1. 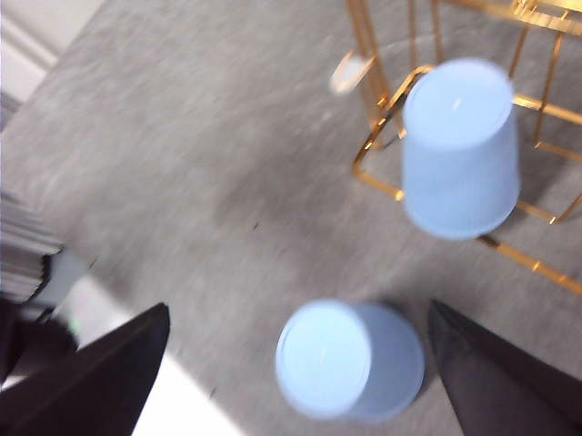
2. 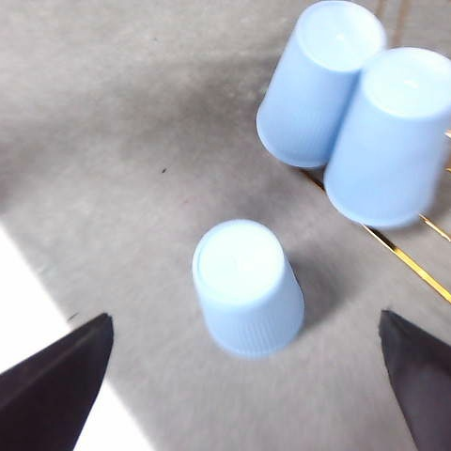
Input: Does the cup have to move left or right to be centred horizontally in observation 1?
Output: Left.
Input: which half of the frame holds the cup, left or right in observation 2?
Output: Right.
